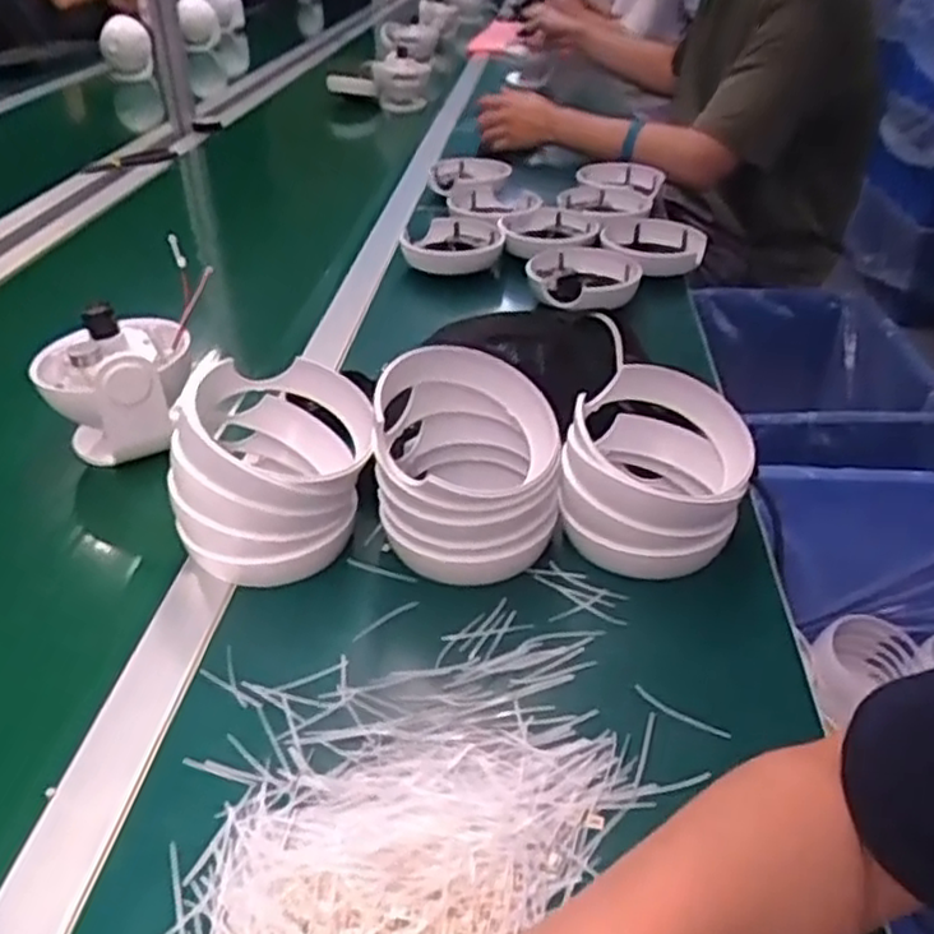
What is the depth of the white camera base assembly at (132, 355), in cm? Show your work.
Opposite edges: (210, 267), (83, 461)
Physical size ≈ 18.4 cm
Size in the image = √((210 - 83)² + (461 - 267)²) = 232 px
Focal length ≈ 850 px
Depth = focal length · physical size / size in the image = 850 · 18.4 / 232 = 67.4 cm
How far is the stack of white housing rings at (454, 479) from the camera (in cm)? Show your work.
Opposite edges: (463, 346), (463, 585)
Physical size ≈ 15.6 cm
Size in the image = 585 - 346 = 239 px
Depth = focal length · physical size / size in the image = 850 · 15.6 / 239 = 55.5 cm
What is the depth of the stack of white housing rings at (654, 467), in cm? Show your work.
Opposite edges: (657, 365), (657, 580)
Physical size ≈ 14.3 cm
Size in the image = 580 - 365 = 215 px
Depth = focal length · physical size / size in the image = 850 · 14.3 / 215 = 56.5 cm
